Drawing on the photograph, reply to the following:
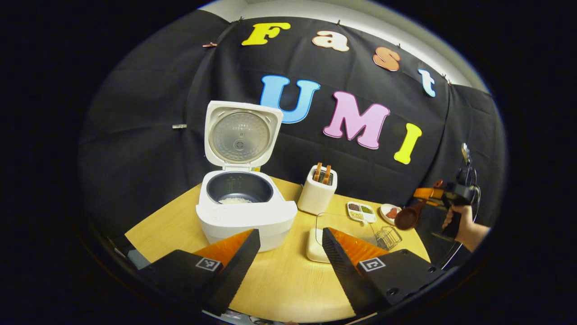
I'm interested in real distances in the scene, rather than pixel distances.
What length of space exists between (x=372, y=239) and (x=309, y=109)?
741 mm

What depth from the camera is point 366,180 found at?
2.386ft

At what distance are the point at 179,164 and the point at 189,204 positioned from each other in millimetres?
545

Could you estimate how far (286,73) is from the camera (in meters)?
0.63

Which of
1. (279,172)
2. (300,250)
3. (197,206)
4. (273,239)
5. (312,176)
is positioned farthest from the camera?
(279,172)

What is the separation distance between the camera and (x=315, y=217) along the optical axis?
551 mm

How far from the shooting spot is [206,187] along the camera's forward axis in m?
0.37

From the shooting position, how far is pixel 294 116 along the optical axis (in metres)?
0.71

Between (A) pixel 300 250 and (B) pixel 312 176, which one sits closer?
(A) pixel 300 250

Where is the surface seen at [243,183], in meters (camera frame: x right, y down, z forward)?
(-0.173, 0.075, 0.508)

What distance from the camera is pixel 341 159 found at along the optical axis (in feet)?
2.38

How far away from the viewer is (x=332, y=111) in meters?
0.67

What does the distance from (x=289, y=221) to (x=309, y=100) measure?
2.136 feet

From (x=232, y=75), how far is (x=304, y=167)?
2.492 ft

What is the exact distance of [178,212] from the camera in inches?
14.66

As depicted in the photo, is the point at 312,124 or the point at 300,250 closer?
the point at 300,250

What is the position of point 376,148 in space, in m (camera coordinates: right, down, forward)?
(0.465, -0.109, 0.675)

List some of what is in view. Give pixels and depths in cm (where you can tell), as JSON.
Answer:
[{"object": "wooden spoon", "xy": [407, 217]}, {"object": "white toaster", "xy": [317, 195], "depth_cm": 51.9}, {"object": "small wire holder", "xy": [389, 237]}, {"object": "white rice cooker", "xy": [245, 216], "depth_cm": 25.2}]
